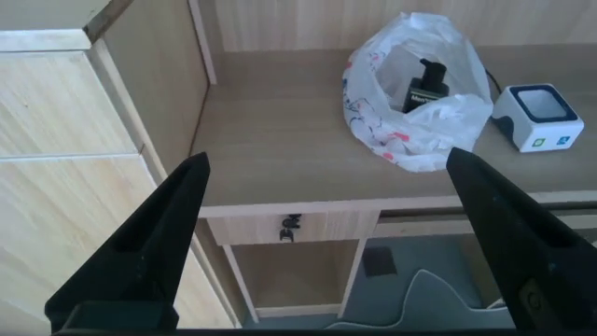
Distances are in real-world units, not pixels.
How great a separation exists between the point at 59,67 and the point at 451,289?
1151mm

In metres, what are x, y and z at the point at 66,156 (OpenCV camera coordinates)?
(-0.275, -0.026, 0.362)

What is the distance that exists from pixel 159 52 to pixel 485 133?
0.547m

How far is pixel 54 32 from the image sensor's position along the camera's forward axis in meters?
0.252

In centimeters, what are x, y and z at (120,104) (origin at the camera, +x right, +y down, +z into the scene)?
(-18.9, -7.9, 32.5)

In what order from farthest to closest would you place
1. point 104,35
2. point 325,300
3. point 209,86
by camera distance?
point 325,300, point 209,86, point 104,35

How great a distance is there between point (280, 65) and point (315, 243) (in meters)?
0.570

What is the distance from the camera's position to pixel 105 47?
0.281 metres

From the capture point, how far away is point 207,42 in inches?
22.65

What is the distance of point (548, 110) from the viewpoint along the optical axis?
507mm

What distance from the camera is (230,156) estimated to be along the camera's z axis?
1.673ft

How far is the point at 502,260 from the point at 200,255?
0.550 meters

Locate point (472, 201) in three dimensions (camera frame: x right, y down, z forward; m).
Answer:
(0.063, 0.008, 0.111)

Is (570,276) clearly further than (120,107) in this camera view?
No

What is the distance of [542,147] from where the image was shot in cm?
51.3

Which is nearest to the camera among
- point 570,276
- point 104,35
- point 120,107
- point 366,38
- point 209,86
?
point 570,276

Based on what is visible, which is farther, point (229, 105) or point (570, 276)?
point (229, 105)

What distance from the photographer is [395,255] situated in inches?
43.10

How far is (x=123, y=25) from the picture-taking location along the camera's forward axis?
310 mm

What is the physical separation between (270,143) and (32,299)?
62.1cm

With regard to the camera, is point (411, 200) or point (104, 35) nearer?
point (104, 35)

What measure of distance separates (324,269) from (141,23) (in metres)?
0.807

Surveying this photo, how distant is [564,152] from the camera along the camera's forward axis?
526mm
